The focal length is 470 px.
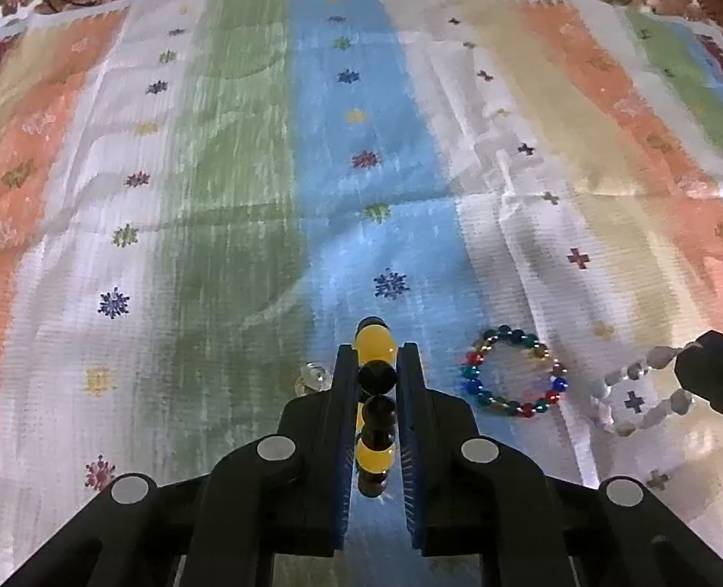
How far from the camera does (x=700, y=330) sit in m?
0.297

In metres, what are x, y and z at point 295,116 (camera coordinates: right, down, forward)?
(-0.059, -0.153, 0.388)

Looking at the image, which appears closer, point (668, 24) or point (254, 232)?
point (254, 232)

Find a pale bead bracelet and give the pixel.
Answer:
(636, 392)

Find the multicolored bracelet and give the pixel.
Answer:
(514, 373)

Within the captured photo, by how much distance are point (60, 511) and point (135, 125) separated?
0.323 m

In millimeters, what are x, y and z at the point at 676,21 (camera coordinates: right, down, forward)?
(563, -469, 594)

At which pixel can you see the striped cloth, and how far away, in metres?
(230,171), 0.353 metres

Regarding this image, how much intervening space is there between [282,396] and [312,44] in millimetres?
368

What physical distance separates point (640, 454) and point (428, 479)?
25.2 cm

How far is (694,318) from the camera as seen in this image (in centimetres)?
30.1

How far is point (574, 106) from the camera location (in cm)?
42.3

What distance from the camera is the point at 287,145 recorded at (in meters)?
0.371

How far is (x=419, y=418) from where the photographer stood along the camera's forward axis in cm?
8.9

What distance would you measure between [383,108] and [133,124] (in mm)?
230

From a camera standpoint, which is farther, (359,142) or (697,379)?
(359,142)

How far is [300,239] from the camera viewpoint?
32.4 cm

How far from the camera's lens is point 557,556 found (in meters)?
0.052

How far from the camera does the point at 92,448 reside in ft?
0.760

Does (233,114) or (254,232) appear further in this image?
(233,114)
